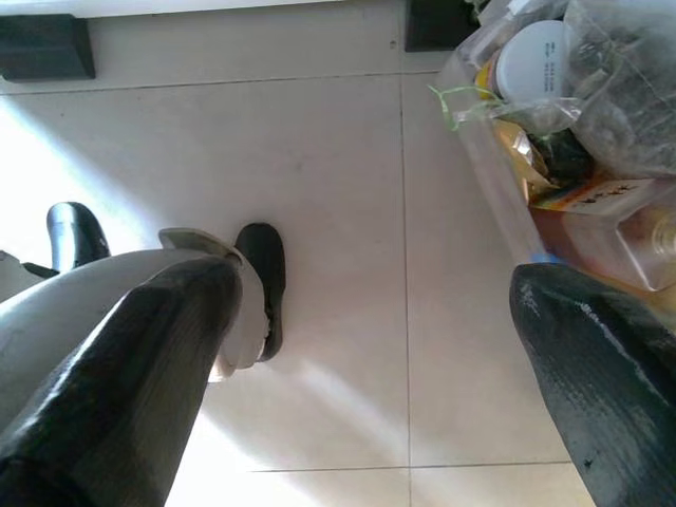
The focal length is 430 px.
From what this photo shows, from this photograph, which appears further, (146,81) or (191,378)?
(146,81)

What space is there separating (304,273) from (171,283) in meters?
0.57

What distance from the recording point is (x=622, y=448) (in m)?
0.06

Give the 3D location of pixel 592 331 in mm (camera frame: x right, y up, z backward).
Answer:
(42, -13, -69)

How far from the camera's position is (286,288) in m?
0.66

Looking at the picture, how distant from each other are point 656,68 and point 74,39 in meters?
0.65

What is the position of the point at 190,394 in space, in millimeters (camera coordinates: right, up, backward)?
(-27, -27, -79)

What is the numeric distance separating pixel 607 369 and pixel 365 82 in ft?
1.94

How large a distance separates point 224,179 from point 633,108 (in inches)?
19.62

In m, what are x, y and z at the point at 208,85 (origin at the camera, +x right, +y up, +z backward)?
(-0.181, 0.235, -0.607)

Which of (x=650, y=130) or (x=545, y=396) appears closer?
(x=545, y=396)

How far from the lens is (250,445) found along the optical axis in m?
0.69

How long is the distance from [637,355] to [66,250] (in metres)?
0.69

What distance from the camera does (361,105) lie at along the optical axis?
604mm

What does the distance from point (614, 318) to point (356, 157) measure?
568 mm

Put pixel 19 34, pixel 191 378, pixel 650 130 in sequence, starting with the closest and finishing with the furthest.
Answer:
1. pixel 191 378
2. pixel 650 130
3. pixel 19 34

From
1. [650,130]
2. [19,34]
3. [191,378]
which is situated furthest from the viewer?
[19,34]

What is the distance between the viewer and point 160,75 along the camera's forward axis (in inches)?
23.89

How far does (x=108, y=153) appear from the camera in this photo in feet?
2.05

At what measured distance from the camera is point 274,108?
1.997ft

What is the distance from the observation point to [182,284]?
78mm

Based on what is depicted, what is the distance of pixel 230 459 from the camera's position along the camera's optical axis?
70.3cm

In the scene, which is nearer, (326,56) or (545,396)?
(545,396)
